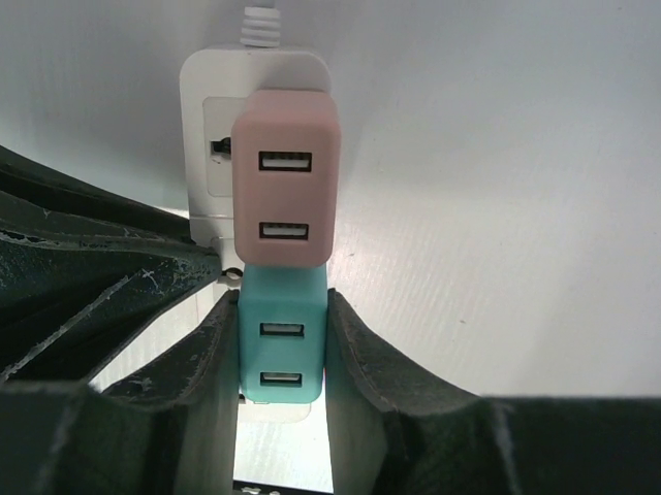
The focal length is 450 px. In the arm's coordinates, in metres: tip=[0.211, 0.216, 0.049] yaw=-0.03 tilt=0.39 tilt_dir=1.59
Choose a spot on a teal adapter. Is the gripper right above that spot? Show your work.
Teal adapter: pixel (283, 294)
Spot straight below the gripper: (284, 298)
Error right in the picture: about 0.001 m
Error up in the picture: about 0.016 m
Picture right, in the arm's axes = (cos(yaw), sin(yaw)) = (cos(-0.03), sin(-0.03)) = (1.000, -0.030)
Picture up, in the arm's axes = (-sin(yaw), cos(yaw)) = (0.030, 1.000)
Move = error right * picture right + error up * picture up = 0.001 * (1.000, -0.030) + 0.016 * (0.030, 1.000) = (0.001, 0.016) m
New position = tip + move = (0.211, 0.216) + (0.001, 0.016) = (0.212, 0.232) m
Length of the move = sqrt(0.001^2 + 0.016^2) = 0.016 m
Lined up (within 0.02 m)? 0.016 < 0.02, so yes
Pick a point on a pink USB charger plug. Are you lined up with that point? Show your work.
Pink USB charger plug: pixel (286, 128)
Spot straight below the gripper: (284, 298)
Error right in the picture: about 0.002 m
Error up in the picture: about 0.062 m
Picture right, in the arm's axes = (cos(yaw), sin(yaw)) = (cos(-0.03), sin(-0.03)) = (1.000, -0.030)
Picture up, in the arm's axes = (-sin(yaw), cos(yaw)) = (0.030, 1.000)
Move = error right * picture right + error up * picture up = 0.002 * (1.000, -0.030) + 0.062 * (0.030, 1.000) = (0.004, 0.062) m
New position = tip + move = (0.211, 0.216) + (0.004, 0.062) = (0.215, 0.278) m
Length of the move = sqrt(0.004^2 + 0.062^2) = 0.062 m
Lined up (within 0.02 m)? 0.062 >= 0.02, so no
